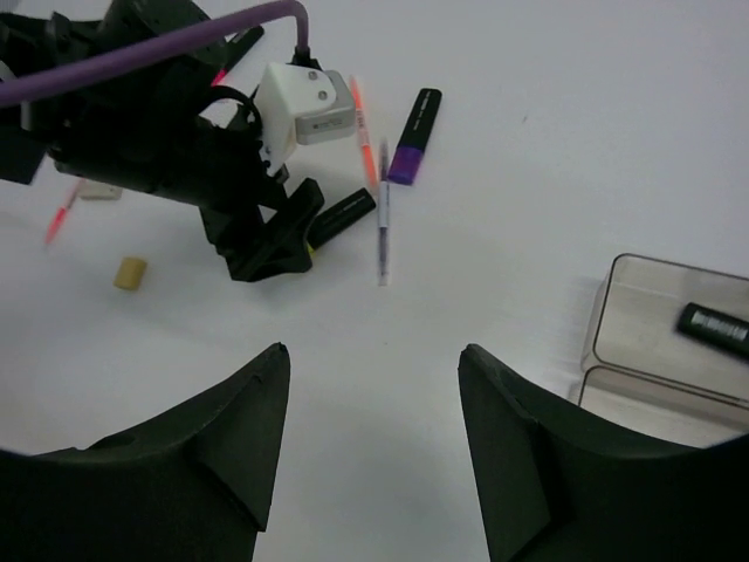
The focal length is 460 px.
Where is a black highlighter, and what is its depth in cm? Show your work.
Pixel: (716, 329)
Edges: (711, 345), (724, 313)
Span in pixels = sqrt((724 - 711)**2 + (345 - 313)**2) = 35 px
Real span ~ 2.4 cm
Distance = focal length * real span / span in pixels = 460 * 2.4 / 35 = 31.5 cm
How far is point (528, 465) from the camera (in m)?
0.083
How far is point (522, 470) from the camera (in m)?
0.086
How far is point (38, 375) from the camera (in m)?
0.472
